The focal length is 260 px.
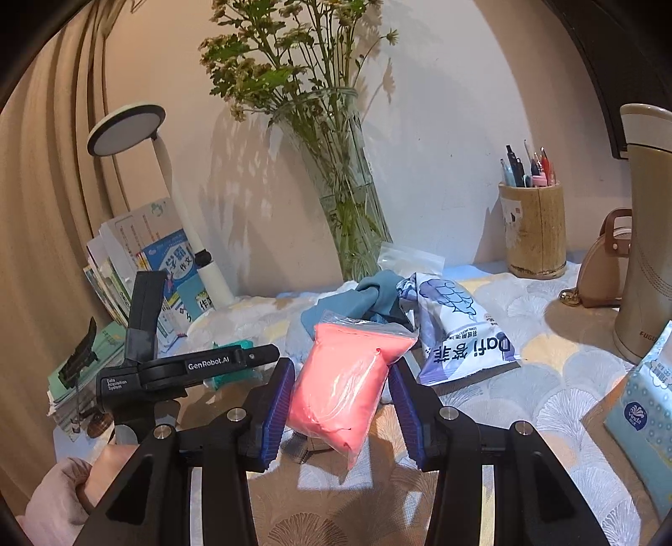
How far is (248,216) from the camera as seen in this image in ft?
1.508

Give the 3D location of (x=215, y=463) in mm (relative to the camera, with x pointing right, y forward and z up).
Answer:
(-34, 53, -45)

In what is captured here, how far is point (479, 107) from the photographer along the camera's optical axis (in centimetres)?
24.7

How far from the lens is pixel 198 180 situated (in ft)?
1.486

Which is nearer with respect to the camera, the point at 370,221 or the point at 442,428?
the point at 442,428

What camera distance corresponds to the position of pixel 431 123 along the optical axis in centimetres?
28.6

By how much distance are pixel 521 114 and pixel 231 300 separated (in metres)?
0.621

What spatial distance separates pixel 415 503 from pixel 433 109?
425 mm

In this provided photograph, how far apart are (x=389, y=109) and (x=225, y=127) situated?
11.99 inches

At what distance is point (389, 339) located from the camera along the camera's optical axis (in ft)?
0.384

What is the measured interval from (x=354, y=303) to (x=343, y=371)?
0.122m

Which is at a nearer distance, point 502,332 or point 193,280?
point 502,332

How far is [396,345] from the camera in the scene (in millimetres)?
116

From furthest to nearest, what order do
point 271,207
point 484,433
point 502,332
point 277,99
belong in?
point 271,207
point 277,99
point 502,332
point 484,433

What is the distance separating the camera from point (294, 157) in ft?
1.225

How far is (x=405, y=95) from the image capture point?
0.899 feet

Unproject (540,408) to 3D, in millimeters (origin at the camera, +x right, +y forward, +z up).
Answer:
(138, 123, -77)

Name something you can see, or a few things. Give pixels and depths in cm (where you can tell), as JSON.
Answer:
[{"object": "beige flask", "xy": [647, 235]}, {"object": "blue cloth", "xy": [366, 303], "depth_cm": 22.3}, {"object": "tissue pack", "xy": [643, 416]}, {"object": "desk lamp", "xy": [126, 130]}, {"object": "small tan bag", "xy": [605, 265]}, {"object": "pen holder", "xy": [534, 227], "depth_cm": 23.3}]
